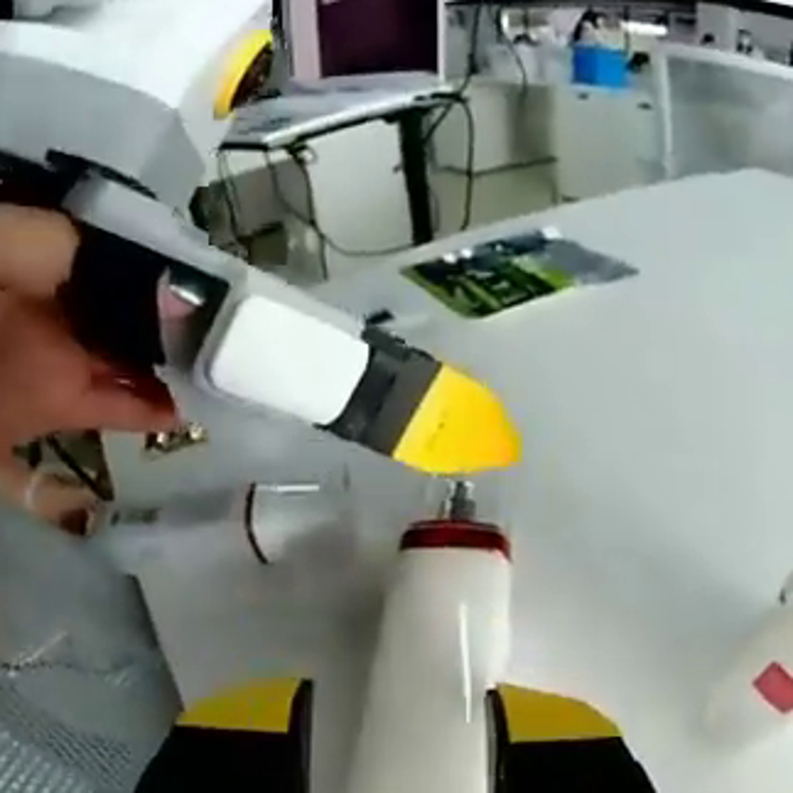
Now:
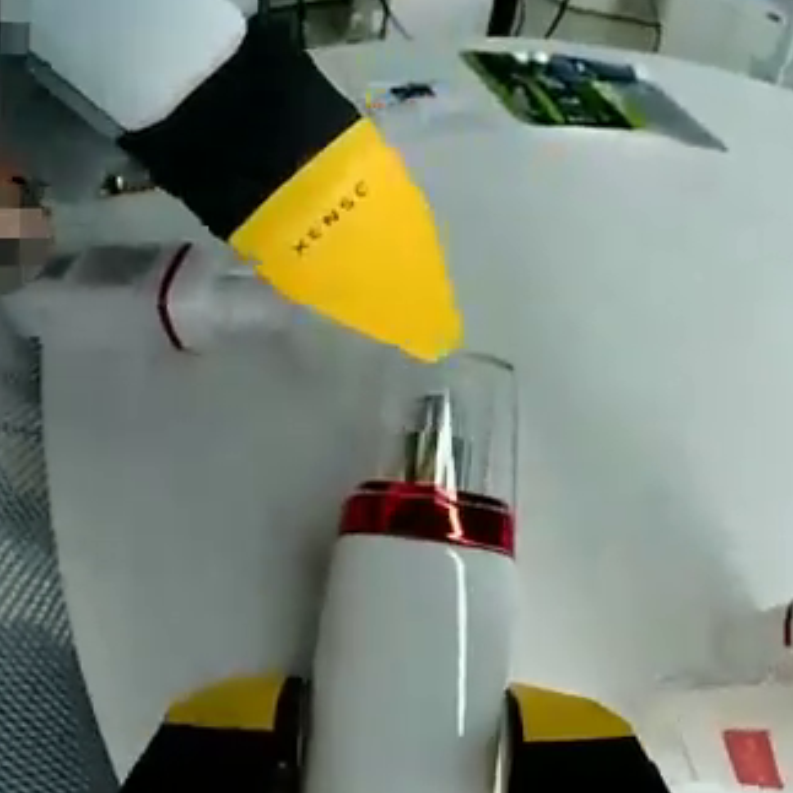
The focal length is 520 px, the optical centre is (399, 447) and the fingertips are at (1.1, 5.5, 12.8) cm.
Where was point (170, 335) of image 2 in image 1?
[257, 553]
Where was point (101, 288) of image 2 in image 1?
[193, 526]
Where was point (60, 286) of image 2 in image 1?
[155, 528]
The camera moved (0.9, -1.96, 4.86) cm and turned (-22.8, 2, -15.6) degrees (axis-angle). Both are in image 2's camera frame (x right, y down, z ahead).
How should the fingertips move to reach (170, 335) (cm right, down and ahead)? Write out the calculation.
Same point in image 1: (257, 553)
Lens distortion: too large to triangulate
Depth ≈ 15.0 cm
Right of the camera ≈ -7.2 cm
Down from the camera ≈ -3.6 cm
Offset = (right, down, depth) − fingertips = (-7.2, -3.6, 15.0) − (1.1, 5.5, 12.8) = (-8.3, -9.1, 2.2) cm
Would the fingertips close on that exact spot? no
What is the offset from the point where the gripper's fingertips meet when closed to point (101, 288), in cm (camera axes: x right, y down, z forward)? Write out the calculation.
Same point in image 1: (193, 526)
Lens distortion: too large to triangulate
Depth ≈ 14.0 cm
Right of the camera ≈ -9.4 cm
Down from the camera ≈ -5.1 cm
Offset = (right, down, depth) − fingertips = (-9.4, -5.1, 14.0) − (1.1, 5.5, 12.8) = (-10.5, -10.6, 1.2) cm
Would the fingertips close on that exact spot? no
